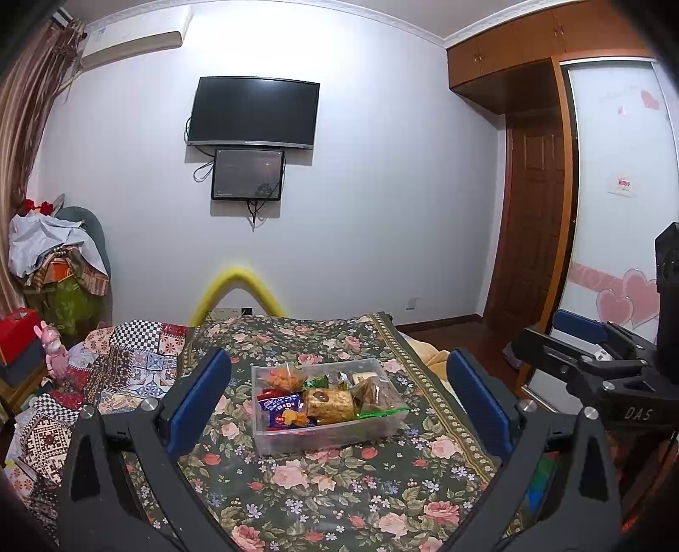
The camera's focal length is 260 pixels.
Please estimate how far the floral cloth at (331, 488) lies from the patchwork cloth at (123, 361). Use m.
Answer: 0.864
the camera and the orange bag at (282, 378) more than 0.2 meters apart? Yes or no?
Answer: yes
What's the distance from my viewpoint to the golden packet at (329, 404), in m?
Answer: 0.369
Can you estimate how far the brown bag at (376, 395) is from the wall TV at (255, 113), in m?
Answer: 1.453
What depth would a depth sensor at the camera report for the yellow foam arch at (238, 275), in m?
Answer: 1.462
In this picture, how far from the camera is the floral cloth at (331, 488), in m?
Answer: 0.285
